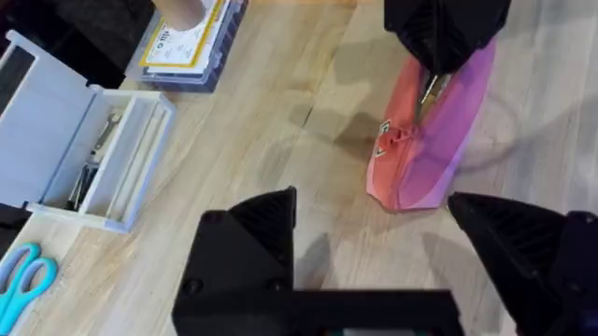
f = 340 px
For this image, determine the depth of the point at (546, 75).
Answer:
0.383 meters
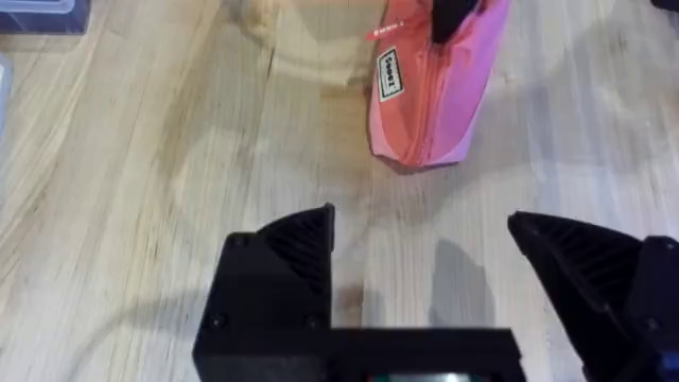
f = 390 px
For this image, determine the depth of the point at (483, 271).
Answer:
0.291 meters
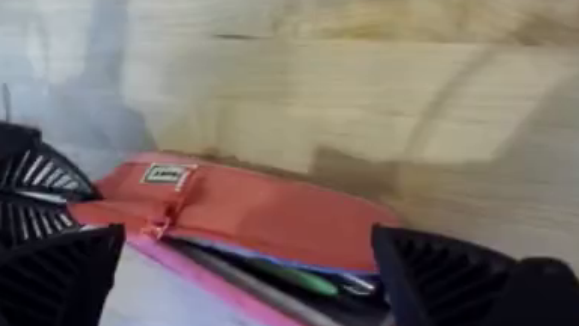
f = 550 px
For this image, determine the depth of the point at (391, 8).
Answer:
0.357 meters
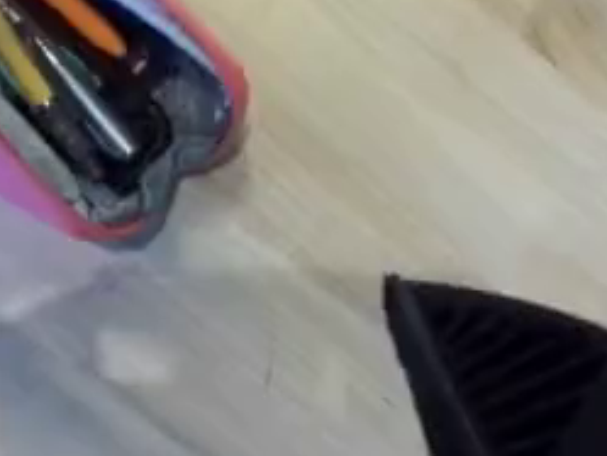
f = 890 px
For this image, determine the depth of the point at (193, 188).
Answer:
0.372 meters
